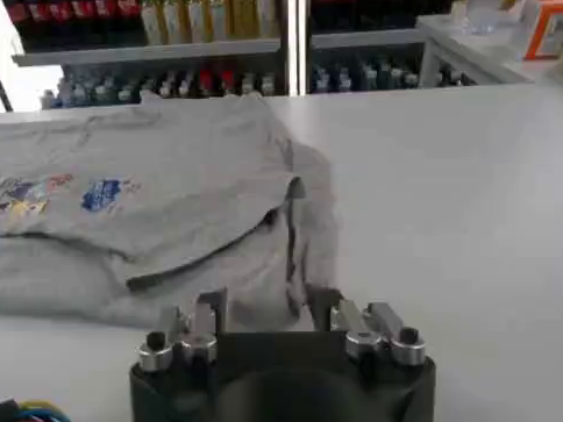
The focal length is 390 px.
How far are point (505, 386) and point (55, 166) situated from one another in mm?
455

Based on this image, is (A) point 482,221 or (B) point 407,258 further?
(A) point 482,221

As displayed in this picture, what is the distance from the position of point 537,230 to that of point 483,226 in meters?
0.040

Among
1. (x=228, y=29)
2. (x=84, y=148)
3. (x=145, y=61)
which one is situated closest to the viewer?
(x=84, y=148)

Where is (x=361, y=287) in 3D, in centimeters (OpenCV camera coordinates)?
(5.4, 5.2, 26.5)

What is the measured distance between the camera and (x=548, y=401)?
199 millimetres

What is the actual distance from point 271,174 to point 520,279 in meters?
0.222

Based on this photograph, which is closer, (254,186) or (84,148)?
(254,186)

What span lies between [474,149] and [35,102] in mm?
2194

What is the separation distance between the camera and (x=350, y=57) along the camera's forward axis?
1445mm

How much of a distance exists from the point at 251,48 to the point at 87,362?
1172 mm

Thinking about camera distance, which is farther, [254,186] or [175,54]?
[175,54]

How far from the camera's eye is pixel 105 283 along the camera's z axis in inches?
10.61

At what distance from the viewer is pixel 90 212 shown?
0.346 meters

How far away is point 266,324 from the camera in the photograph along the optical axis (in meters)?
0.245

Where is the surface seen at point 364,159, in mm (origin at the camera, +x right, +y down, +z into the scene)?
(87, -54, 414)

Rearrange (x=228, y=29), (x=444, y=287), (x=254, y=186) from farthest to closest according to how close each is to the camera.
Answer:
(x=228, y=29)
(x=254, y=186)
(x=444, y=287)

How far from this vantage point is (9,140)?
0.490 m

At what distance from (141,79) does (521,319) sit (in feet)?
4.856

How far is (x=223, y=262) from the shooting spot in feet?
0.928

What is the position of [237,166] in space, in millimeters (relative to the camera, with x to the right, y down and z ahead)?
(-47, -46, 406)

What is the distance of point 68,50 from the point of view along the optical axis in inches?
47.88

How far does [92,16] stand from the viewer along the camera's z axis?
1182mm
